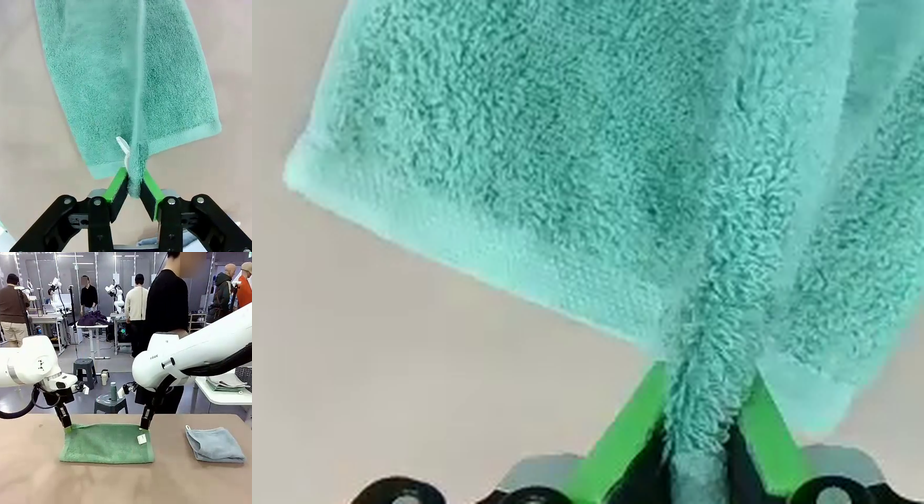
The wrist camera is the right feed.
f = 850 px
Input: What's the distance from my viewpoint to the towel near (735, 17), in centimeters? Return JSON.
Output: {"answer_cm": 20.8}
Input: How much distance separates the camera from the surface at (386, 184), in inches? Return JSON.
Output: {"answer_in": 8.8}
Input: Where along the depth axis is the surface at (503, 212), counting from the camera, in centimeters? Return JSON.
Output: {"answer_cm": 22.7}
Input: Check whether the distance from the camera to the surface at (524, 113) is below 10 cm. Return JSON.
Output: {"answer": false}
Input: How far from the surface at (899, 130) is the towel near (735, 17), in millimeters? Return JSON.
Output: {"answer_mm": 57}
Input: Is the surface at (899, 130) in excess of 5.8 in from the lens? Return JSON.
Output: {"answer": true}
